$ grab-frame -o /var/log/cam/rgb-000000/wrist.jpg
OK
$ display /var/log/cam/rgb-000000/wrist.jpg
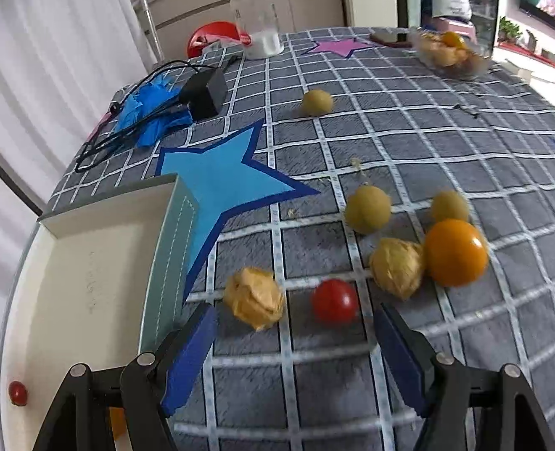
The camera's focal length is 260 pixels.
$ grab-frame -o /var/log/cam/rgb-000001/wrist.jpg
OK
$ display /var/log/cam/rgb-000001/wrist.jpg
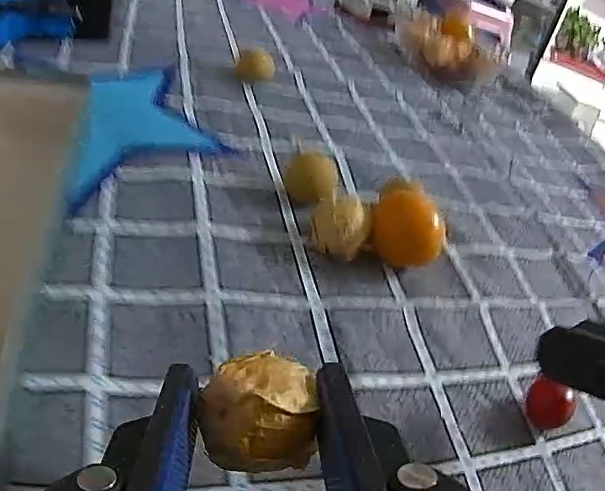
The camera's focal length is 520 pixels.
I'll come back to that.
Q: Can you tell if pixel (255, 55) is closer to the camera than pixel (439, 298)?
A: no
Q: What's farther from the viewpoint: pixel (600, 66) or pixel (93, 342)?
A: pixel (600, 66)
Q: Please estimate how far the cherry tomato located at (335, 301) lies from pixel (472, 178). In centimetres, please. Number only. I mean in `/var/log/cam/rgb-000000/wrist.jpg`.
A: 14.3
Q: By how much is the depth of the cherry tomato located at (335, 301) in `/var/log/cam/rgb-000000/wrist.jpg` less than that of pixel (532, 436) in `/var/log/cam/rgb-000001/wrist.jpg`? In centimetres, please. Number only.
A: 8.1
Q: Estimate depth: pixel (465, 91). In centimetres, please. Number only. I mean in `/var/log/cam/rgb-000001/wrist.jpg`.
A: 47.6
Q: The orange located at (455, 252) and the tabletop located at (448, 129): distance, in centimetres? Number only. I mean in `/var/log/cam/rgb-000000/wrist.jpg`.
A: 14.9
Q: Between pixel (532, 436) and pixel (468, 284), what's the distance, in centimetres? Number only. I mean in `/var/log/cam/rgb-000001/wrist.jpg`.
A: 8.6
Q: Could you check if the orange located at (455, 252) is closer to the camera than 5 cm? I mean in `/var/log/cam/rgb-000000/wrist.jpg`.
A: no
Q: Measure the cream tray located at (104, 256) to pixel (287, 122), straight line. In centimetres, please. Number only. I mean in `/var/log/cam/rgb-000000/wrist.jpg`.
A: 19.8
